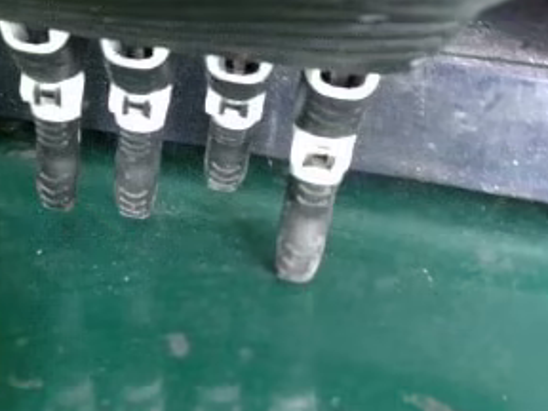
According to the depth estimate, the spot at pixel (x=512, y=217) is 192 millimetres from the camera.
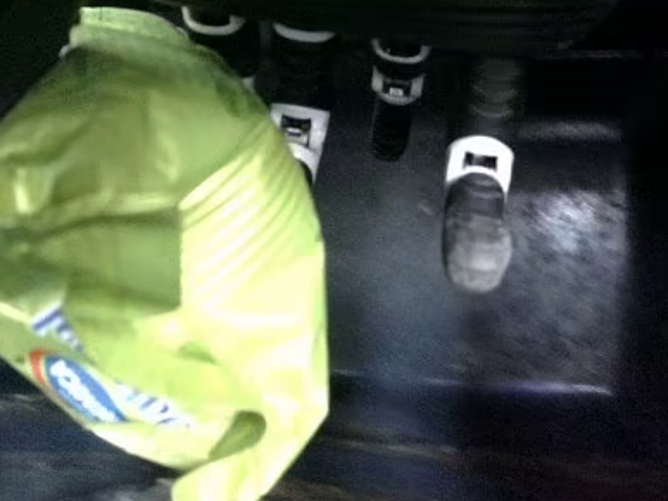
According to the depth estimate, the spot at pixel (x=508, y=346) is 304 millimetres from the camera.
